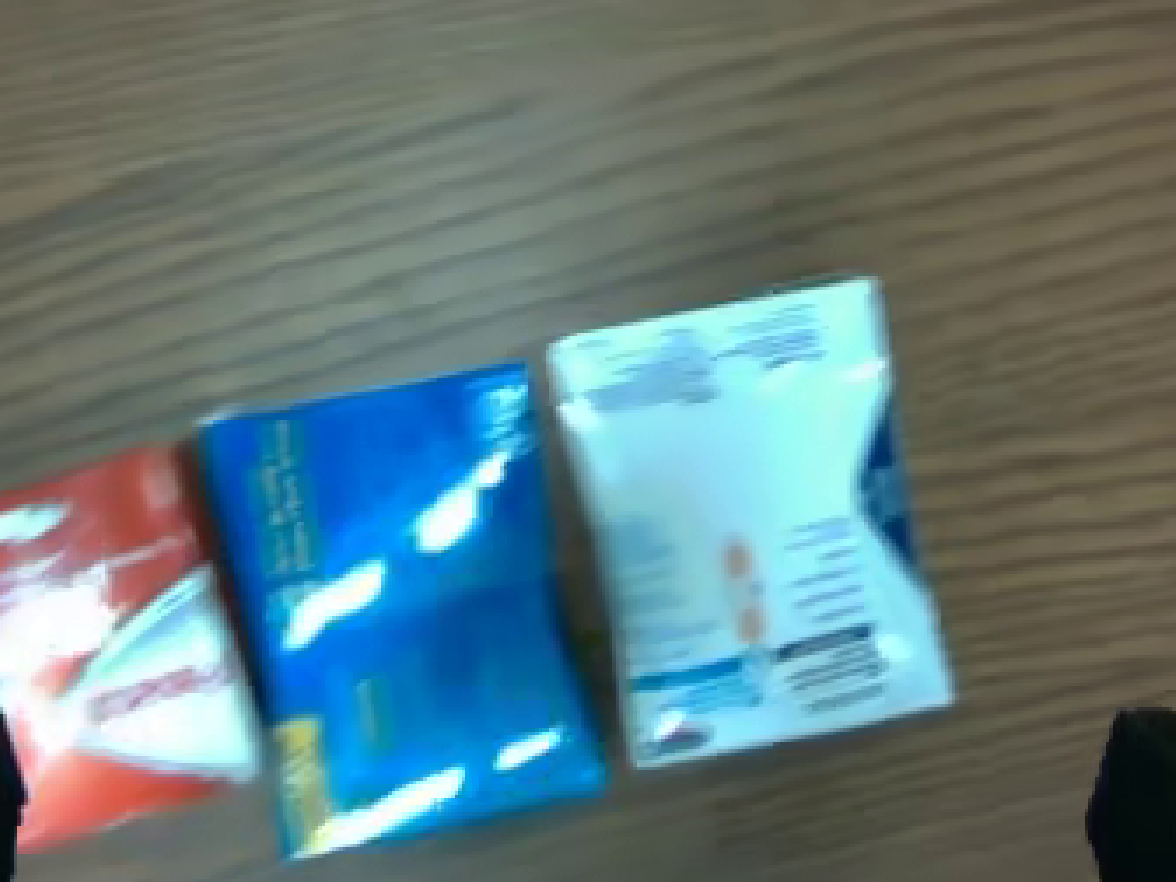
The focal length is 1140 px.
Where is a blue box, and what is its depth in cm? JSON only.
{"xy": [383, 502], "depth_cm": 28.5}
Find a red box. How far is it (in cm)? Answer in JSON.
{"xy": [54, 572], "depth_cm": 28.4}
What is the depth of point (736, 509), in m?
0.28
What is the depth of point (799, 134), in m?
0.32
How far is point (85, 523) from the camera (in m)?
0.28
